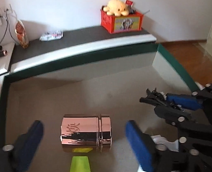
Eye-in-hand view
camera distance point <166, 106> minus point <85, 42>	-28.1 in.
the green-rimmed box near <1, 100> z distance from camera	4.8 in.
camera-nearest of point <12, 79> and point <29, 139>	Point <29, 139>.
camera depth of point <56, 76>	7.3 in.
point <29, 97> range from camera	7.1 in.
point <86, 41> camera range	34.8 in.
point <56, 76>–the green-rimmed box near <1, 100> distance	3.6 in.
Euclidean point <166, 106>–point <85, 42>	32.3 in.
